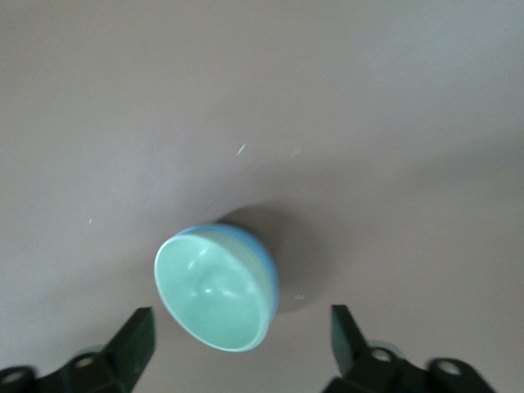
The arm's lateral step to align the jaws with the bowl at (215, 273) is 3.9 cm to the left.
The distance between the lens and the bowl at (215, 273) is 33.6 cm.
